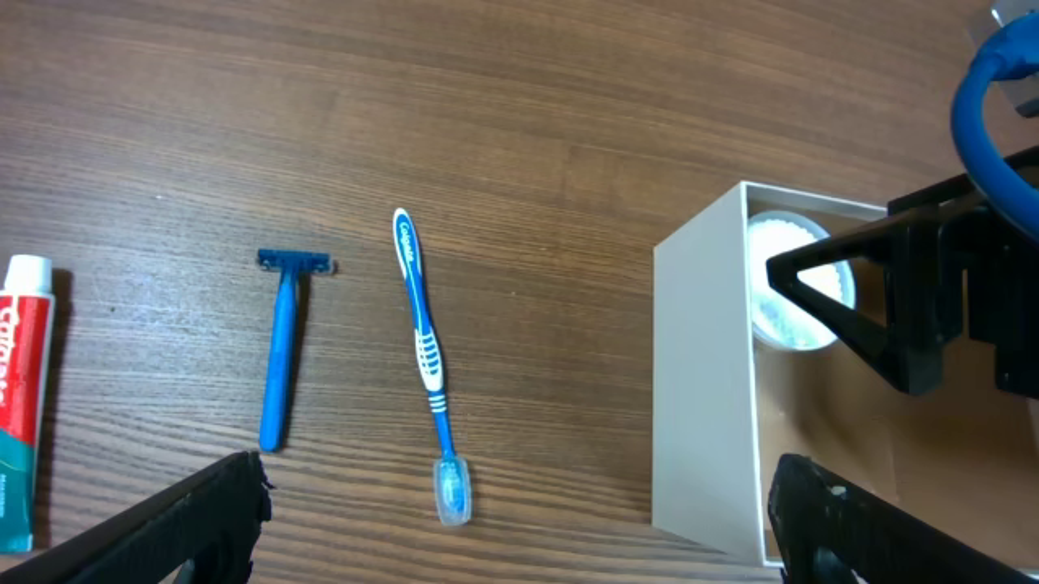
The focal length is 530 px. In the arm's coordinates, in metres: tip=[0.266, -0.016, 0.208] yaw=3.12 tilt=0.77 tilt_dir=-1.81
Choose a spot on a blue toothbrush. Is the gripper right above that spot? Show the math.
Blue toothbrush: at (452, 489)
Spot straight below the gripper: (441, 459)
Gap right in the image ≈ 0.006 m
Gap up in the image ≈ -0.015 m
Image right, in the arm's axes = (cos(yaw), sin(yaw)) = (cos(3.12), sin(3.12)) = (-1.000, 0.022)
Image up, in the arm's axes = (-sin(yaw), cos(yaw)) = (-0.022, -1.000)
Move = gap right · image right + gap up · image up = 0.006 · (-1.000, 0.022) + (-0.015) · (-0.022, -1.000) = (-0.006, 0.015) m
New position = tip + move = (0.266, -0.016) + (-0.006, 0.015) = (0.260, -0.001) m
Length of the move = √((-0.006)² + 0.015²) = 0.016 m
Lined up (within 0.02 m)? 0.016 < 0.02, so yes
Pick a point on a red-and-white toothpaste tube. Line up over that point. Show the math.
Red-and-white toothpaste tube: at (26, 299)
Spot straight below the gripper: (441, 459)
Gap right in the image ≈ -0.213 m
Gap up in the image ≈ 0.075 m
Image right, in the arm's axes = (cos(yaw), sin(yaw)) = (cos(3.12), sin(3.12)) = (-1.000, 0.022)
Image up, in the arm's axes = (-sin(yaw), cos(yaw)) = (-0.022, -1.000)
Move = gap right · image right + gap up · image up = -0.213 · (-1.000, 0.022) + 0.075 · (-0.022, -1.000) = (0.211, -0.080) m
New position = tip + move = (0.266, -0.016) + (0.211, -0.080) = (0.477, -0.096) m
Length of the move = √(0.211² + (-0.080)²) = 0.226 m
Lined up before moving (within 0.02 m)? 0.226 ≥ 0.02, so no
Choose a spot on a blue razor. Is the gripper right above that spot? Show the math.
Blue razor: at (297, 261)
Spot straight below the gripper: (441, 459)
Gap right in the image ≈ -0.087 m
Gap up in the image ≈ 0.108 m
Image right, in the arm's axes = (cos(yaw), sin(yaw)) = (cos(3.12), sin(3.12)) = (-1.000, 0.022)
Image up, in the arm's axes = (-sin(yaw), cos(yaw)) = (-0.022, -1.000)
Move = gap right · image right + gap up · image up = -0.087 · (-1.000, 0.022) + 0.108 · (-0.022, -1.000) = (0.085, -0.110) m
New position = tip + move = (0.266, -0.016) + (0.085, -0.110) = (0.351, -0.126) m
Length of the move = √(0.085² + (-0.110)²) = 0.139 m
Lined up (within 0.02 m)? 0.139 ≥ 0.02, so no
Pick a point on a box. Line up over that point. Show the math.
Box: at (921, 432)
Spot straight below the gripper: (441, 459)
Gap right in the image ≈ 0.344 m
Gap up in the image ≈ 0.018 m
Image right, in the arm's axes = (cos(yaw), sin(yaw)) = (cos(3.12), sin(3.12)) = (-1.000, 0.022)
Image up, in the arm's axes = (-sin(yaw), cos(yaw)) = (-0.022, -1.000)
Move = gap right · image right + gap up · image up = 0.344 · (-1.000, 0.022) + 0.018 · (-0.022, -1.000) = (-0.344, -0.010) m
New position = tip + move = (0.266, -0.016) + (-0.344, -0.010) = (-0.078, -0.026) m
Length of the move = √((-0.344)² + (-0.010)²) = 0.344 m
Lined up before moving (within 0.02 m)? 0.344 ≥ 0.02, so no
